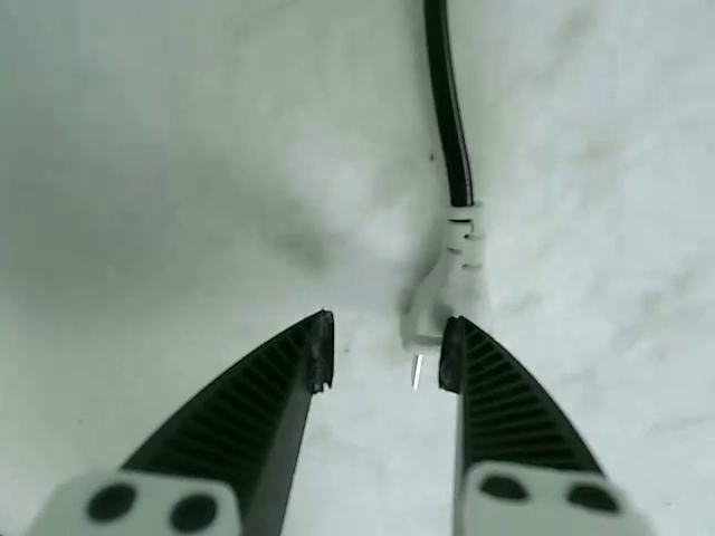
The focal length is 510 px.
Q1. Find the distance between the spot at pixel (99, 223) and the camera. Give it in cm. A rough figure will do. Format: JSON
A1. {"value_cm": 13}

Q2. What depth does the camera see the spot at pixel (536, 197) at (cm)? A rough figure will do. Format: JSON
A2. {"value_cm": 12}

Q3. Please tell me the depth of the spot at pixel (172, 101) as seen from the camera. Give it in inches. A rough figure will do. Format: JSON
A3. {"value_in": 5}

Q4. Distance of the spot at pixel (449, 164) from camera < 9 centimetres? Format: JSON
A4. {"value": false}

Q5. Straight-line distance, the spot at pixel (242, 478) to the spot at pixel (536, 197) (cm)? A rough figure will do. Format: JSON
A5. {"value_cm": 9}

